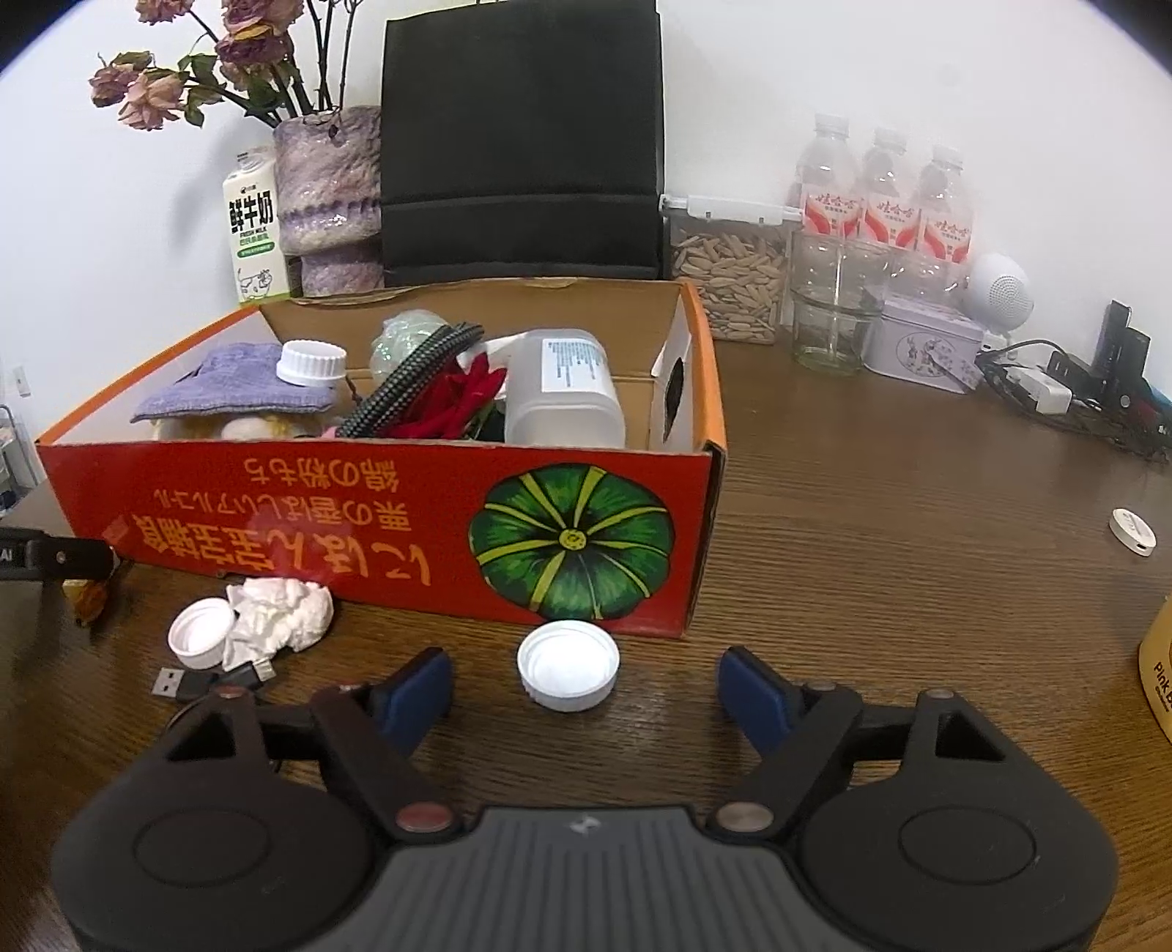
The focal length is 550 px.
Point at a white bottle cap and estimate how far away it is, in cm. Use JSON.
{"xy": [568, 665], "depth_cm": 16.0}
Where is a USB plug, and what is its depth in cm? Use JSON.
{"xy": [184, 683], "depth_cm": 14.7}
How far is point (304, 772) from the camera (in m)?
0.12
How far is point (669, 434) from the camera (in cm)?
23.1
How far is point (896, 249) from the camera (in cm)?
40.3
